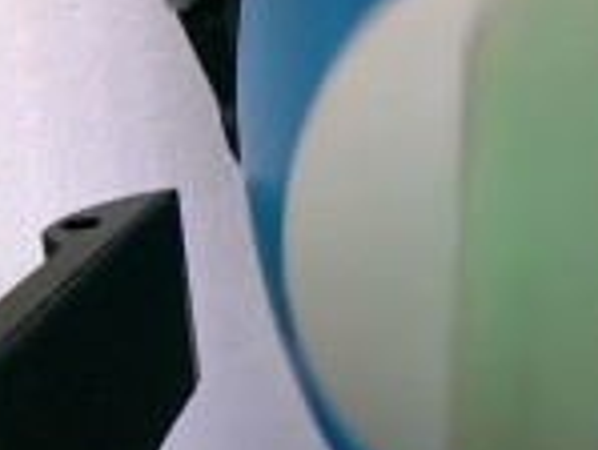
Less than 0.1 meters between the lens and pixel (18, 447)? Write 1 for yes and 0 for no. -> 1
What is the depth value of pixel (6, 70)? -> about 0.287 meters
how much further back is pixel (18, 222) compared to pixel (134, 218) -> about 0.199 meters
